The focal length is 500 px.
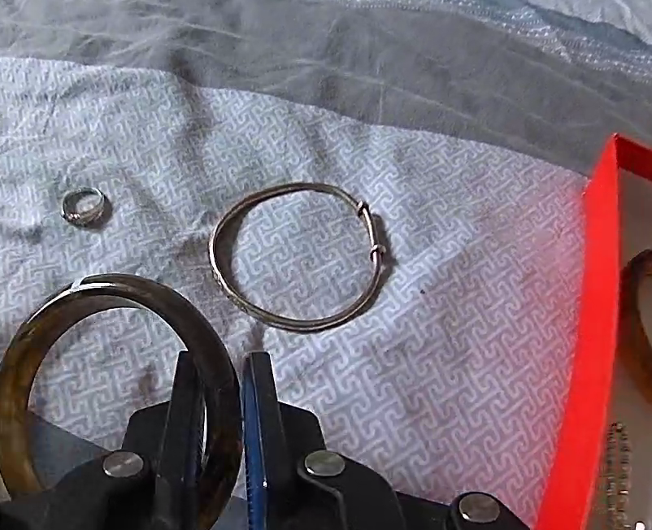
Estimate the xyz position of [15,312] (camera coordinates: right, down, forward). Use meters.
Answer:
(-0.114, 0.019, 0.161)

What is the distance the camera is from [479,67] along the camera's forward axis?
290 millimetres

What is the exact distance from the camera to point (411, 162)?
229 mm

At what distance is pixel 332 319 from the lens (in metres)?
0.179

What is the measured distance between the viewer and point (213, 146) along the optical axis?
0.227m

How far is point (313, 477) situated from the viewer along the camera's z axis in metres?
0.076

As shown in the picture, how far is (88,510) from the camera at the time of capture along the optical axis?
60 millimetres

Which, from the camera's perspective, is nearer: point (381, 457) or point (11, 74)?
point (381, 457)

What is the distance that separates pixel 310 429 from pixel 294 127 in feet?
0.571

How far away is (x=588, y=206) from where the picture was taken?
0.702 feet

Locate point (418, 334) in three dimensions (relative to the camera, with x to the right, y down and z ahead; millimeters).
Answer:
(33, 25, 177)

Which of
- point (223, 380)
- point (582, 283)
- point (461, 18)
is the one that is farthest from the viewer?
point (461, 18)

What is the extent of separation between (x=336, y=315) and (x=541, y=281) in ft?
0.287

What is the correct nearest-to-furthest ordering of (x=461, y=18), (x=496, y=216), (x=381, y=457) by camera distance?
(x=381, y=457)
(x=496, y=216)
(x=461, y=18)

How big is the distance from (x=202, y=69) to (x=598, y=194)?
0.210 m

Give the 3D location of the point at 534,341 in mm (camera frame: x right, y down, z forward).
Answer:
(80, 29, 178)

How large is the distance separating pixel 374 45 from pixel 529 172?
5.15 inches

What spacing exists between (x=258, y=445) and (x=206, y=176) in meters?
0.155

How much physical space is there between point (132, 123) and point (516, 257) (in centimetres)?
18.8

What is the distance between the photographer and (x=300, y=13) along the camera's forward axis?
31.6 cm

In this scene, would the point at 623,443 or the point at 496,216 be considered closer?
the point at 623,443

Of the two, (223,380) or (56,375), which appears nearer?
(223,380)

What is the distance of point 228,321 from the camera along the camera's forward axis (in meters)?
0.176
